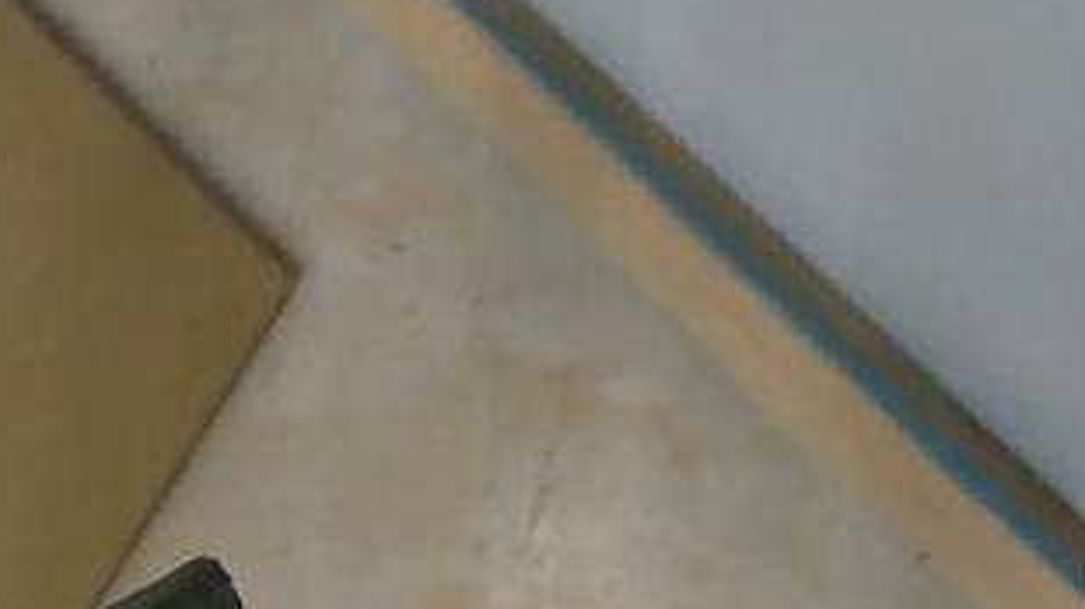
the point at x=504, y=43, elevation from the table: 0.6 inches
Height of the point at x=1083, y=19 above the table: 0.0 inches
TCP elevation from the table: 4.6 inches
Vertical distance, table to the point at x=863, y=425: 0.8 inches
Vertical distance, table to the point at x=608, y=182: 0.8 inches
